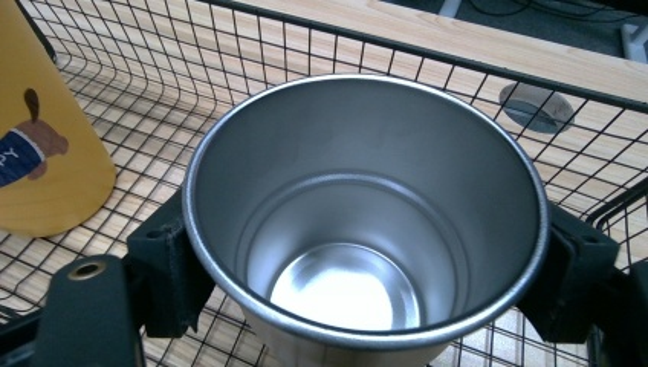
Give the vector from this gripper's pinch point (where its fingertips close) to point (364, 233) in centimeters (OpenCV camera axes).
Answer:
(0.6, 1.1, 0.5)

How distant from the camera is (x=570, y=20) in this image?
138.8cm

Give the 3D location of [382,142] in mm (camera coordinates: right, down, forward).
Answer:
(17, -12, 97)

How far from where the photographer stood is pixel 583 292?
65 mm

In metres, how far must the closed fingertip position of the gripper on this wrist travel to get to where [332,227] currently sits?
0.011

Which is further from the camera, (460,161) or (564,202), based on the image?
(564,202)

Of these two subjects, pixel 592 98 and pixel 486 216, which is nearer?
pixel 486 216

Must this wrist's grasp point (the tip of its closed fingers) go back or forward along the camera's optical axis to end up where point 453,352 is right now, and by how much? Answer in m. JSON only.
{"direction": "forward", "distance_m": 0.029}

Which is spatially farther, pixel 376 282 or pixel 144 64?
pixel 144 64

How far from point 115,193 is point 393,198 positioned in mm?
156

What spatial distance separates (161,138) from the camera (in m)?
0.201

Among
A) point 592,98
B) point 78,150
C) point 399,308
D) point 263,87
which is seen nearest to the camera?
point 399,308

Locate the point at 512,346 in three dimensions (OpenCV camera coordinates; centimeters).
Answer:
(8.2, 7.1, 14.3)

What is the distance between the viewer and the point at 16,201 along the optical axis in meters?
0.134

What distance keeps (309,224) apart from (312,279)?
1.9 centimetres

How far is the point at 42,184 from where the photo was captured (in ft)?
0.447

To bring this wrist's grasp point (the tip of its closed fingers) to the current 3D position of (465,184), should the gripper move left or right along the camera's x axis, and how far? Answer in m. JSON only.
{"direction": "right", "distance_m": 0.029}

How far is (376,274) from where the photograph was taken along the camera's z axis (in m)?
0.114

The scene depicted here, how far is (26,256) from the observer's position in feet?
0.526

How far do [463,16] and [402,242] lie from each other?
156.5cm

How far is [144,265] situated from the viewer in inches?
2.50

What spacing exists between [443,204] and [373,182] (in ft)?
0.072

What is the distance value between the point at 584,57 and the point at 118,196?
1.124ft

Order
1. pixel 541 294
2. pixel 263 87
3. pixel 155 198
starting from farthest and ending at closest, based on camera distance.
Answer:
pixel 263 87 > pixel 155 198 > pixel 541 294

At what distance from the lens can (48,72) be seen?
127 millimetres

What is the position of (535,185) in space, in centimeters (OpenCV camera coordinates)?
(4.4, 0.1, 6.8)

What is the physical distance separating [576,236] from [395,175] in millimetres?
48
